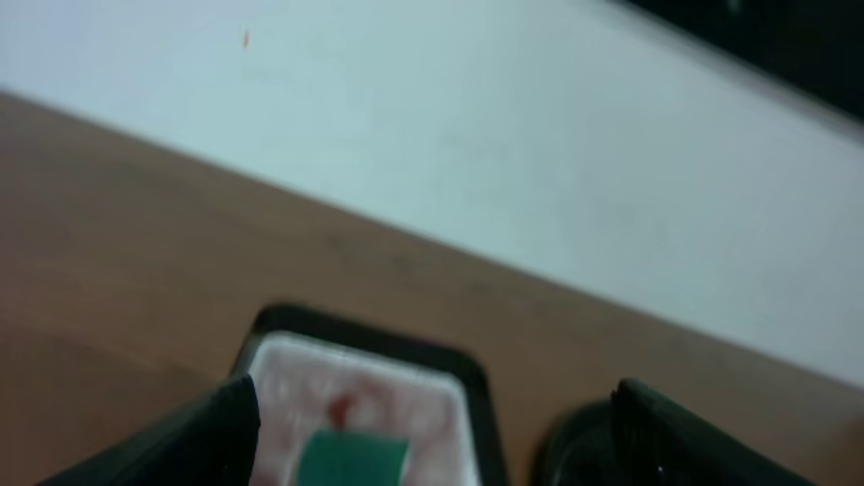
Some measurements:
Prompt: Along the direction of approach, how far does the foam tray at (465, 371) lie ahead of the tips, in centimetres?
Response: 20.8 centimetres

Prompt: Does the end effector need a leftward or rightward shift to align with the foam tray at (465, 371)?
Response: right

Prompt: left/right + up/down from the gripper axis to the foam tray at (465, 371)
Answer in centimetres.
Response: 2.5 centimetres right; 18.3 centimetres down

